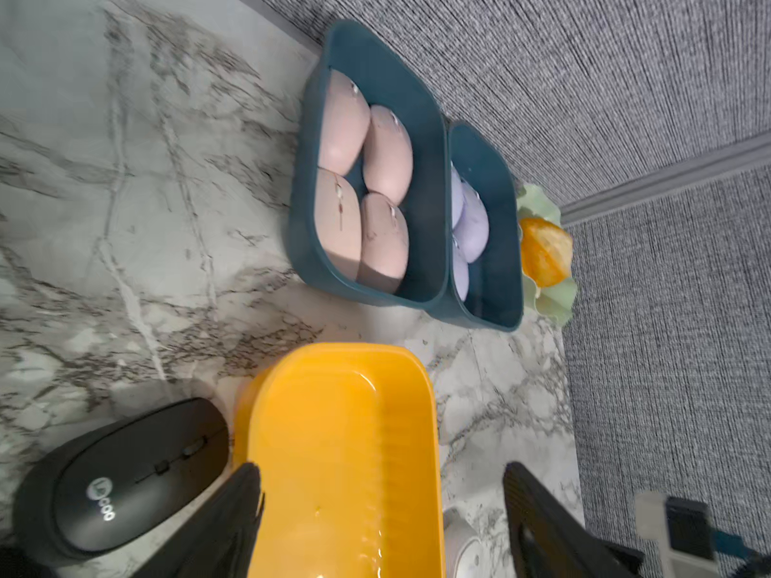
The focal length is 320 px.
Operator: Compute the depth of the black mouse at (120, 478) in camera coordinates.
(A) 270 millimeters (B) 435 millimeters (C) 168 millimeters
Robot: (C) 168 millimeters
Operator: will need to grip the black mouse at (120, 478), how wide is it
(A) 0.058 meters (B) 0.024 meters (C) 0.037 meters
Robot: (A) 0.058 meters
